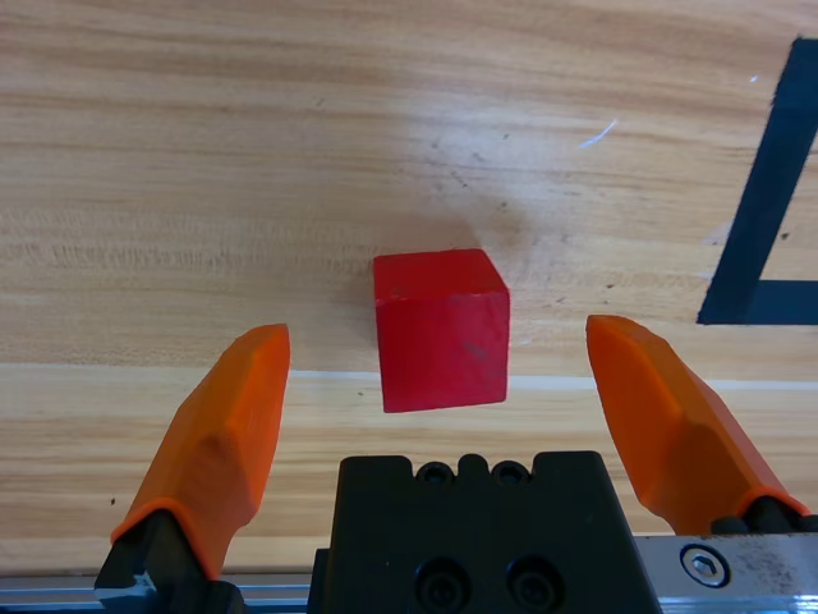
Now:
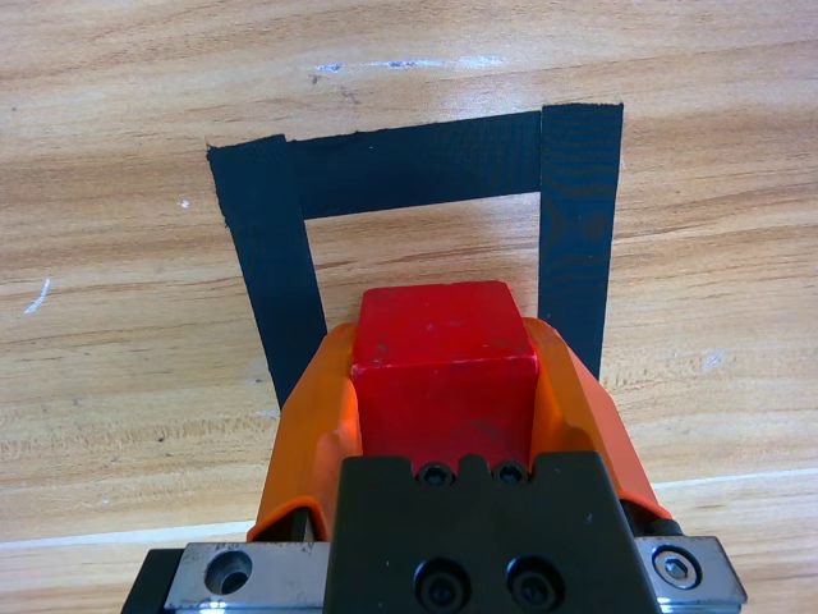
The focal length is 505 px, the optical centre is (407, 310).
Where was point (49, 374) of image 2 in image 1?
[560, 207]
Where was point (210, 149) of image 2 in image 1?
[797, 37]
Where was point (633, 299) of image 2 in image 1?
out of view
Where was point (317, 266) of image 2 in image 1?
[812, 151]
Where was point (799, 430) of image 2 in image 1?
out of view
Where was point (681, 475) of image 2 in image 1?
out of view
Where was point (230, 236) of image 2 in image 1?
[769, 113]
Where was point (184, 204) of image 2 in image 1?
[753, 78]
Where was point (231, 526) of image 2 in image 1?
hidden
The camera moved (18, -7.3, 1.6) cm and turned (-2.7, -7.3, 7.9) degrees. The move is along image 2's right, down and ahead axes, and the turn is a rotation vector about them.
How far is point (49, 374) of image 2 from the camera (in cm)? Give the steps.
In image 1: (560, 207)
Lens distortion: small
Corrected for the turn = (560, 207) rotated by (2.7, 7.3, -7.9) degrees = (617, 151)
Parallax in x = 617 - 49 = 568 px
Pixels from centre = 617 - 407 = 210 px
Depth = (focal length · move right - pixels from centre · move ahead) / parallax = (505 · 18 - 210 · 1.6) / 568 = (9090 - 336) / 568 = 8754 / 568 = 15.4 cm
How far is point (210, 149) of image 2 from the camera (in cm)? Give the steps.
In image 1: (797, 37)
Lens distortion: small
Corrected for the turn = (797, 37) rotated by (2.7, 7.3, -7.9) degrees = (875, -93)
Parallax in x = 875 - 210 = 665 px
Pixels from centre = 875 - 407 = 468 px
Depth = (focal length · move right - pixels from centre · move ahead) / parallax = (505 · 18 - 468 · 1.6) / 665 = (9090 - 748.8) / 665 = 8341.2 / 665 = 12.5 cm
